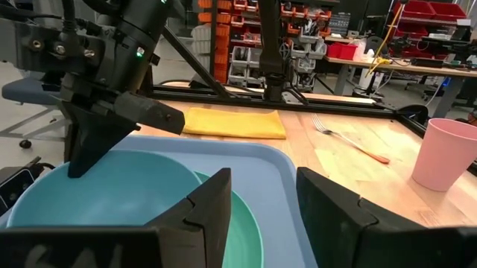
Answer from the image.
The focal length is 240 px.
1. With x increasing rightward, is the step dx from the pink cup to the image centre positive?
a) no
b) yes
a) no
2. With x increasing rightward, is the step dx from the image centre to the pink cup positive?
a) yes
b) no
a) yes
